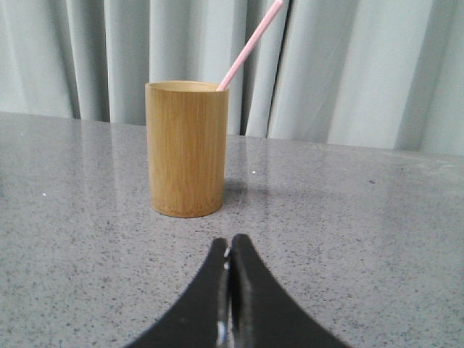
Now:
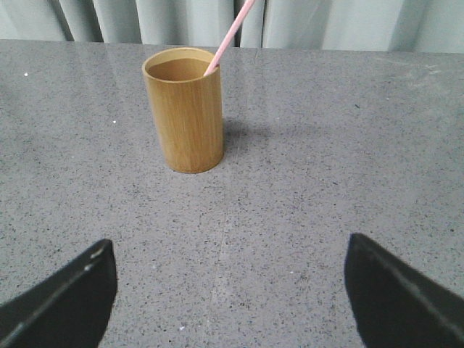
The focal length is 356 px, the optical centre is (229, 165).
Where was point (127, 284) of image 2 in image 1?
[68, 325]
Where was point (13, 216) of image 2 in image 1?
out of view
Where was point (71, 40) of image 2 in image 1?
[78, 118]
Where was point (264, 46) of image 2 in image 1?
[270, 136]
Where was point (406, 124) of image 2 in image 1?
[430, 199]
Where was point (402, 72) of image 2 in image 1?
[414, 162]
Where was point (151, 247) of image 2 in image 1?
[113, 285]
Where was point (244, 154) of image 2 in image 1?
[246, 207]
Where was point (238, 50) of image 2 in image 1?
[242, 137]
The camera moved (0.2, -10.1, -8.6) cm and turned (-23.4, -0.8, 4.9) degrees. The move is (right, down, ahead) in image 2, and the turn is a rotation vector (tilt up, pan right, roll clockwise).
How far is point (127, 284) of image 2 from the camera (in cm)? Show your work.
Same point in image 1: (68, 325)
Lens distortion: small
With the camera's turn undone = (68, 325) rotated by (23.4, 0.8, -4.9) degrees = (96, 181)
Disparity in y = 181 − 284 = -103 px
Pixels from centre = 181 − 165 = 16 px
Depth = (focal length × move down − pixels from centre × move ahead) / disparity = (356 × (-10.1) − 16 × (-8.6)) / (-103) = (-3595.6 − (-137.6)) / (-103) = -3458 / (-103) = 33.6 cm
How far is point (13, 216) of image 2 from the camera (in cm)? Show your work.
Same point in image 1: out of view, so can't triangulate
Depth by eye ≈ 39.8 cm
